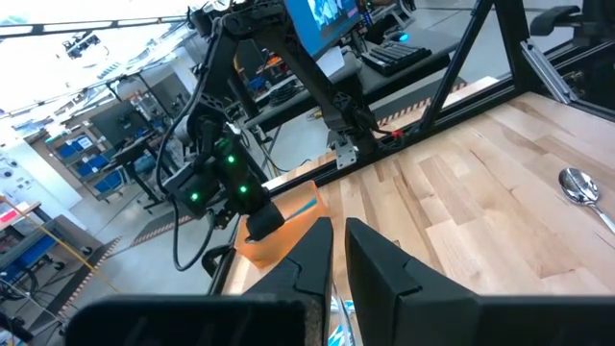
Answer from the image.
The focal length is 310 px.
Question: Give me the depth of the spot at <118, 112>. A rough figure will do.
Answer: 422 cm

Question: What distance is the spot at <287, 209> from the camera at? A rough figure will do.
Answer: 69 cm

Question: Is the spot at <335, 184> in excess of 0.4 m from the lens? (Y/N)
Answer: Y

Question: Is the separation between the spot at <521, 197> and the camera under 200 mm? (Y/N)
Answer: N

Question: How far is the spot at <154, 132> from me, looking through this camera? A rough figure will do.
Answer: 443 cm

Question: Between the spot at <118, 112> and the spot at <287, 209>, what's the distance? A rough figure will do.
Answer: 446 cm

